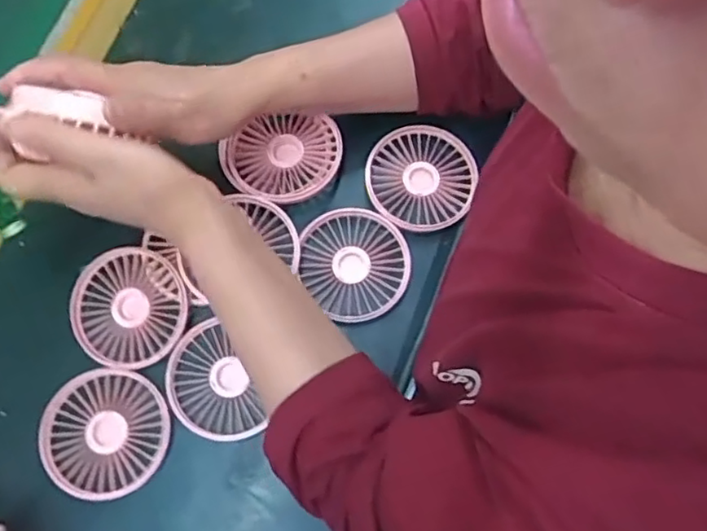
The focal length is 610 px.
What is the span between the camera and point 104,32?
0.527 metres

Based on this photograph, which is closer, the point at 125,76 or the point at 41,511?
the point at 125,76

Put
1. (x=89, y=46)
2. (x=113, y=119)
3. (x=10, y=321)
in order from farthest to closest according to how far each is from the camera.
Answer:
(x=89, y=46) → (x=10, y=321) → (x=113, y=119)

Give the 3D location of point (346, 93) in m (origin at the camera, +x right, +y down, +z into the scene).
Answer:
(-0.005, -0.124, 0.440)

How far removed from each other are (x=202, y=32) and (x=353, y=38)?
168 millimetres

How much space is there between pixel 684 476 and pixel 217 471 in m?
0.351

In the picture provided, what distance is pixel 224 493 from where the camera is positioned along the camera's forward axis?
439 millimetres

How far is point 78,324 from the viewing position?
1.509 ft

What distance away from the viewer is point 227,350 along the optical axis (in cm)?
45.5

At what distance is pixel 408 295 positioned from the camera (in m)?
0.475

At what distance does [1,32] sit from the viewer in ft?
1.797

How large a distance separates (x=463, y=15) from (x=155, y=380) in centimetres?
34.7

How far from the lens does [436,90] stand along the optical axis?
0.461m

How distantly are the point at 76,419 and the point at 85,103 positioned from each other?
0.225 metres

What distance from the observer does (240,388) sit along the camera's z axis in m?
0.443

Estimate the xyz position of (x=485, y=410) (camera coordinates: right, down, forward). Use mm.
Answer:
(52, 57, 241)

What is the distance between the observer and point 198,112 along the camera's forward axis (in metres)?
0.390

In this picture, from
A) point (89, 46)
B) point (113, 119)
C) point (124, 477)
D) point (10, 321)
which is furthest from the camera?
point (89, 46)

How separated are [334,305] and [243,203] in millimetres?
106

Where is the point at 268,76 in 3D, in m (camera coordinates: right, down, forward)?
(-0.058, -0.129, 0.417)

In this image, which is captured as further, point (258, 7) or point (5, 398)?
point (258, 7)

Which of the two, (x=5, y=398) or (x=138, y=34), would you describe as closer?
(x=5, y=398)

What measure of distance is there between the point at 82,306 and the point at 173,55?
0.227 metres
